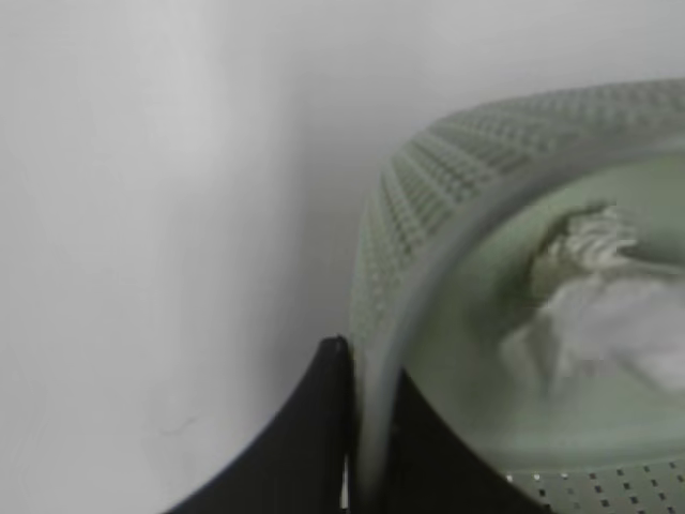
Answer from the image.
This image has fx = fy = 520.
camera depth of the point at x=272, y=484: 66 mm
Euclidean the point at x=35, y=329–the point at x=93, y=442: 62 mm
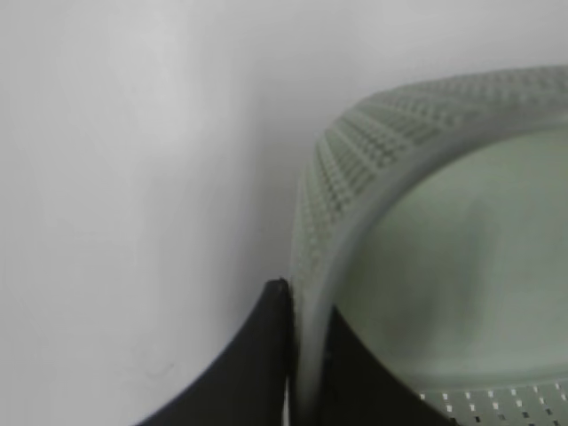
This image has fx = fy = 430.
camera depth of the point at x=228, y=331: 245 mm
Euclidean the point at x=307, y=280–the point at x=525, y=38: 174 mm
